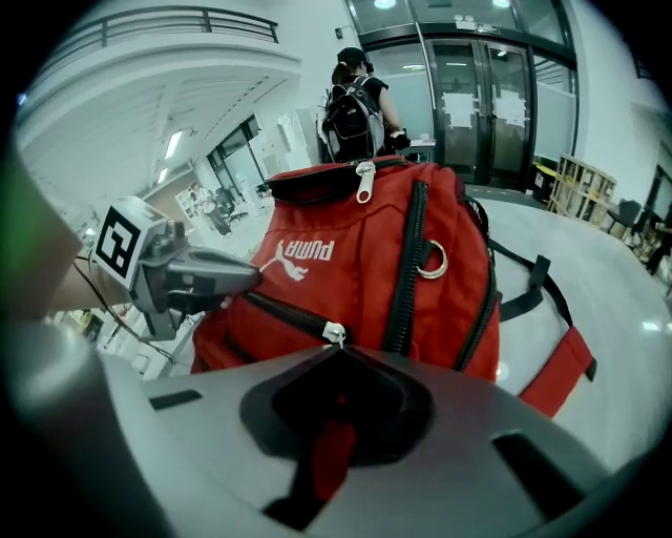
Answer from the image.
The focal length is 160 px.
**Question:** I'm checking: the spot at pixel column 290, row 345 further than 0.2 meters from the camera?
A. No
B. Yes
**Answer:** A. No

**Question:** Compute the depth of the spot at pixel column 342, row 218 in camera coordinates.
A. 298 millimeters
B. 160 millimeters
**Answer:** B. 160 millimeters

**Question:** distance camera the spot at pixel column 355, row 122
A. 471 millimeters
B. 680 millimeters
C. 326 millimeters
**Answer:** B. 680 millimeters

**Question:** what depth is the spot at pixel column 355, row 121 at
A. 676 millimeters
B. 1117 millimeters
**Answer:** A. 676 millimeters

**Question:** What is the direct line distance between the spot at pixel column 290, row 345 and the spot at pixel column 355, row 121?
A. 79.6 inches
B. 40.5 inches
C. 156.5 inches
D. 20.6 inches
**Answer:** B. 40.5 inches

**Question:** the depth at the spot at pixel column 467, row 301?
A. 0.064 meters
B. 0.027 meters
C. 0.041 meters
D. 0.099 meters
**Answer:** D. 0.099 meters

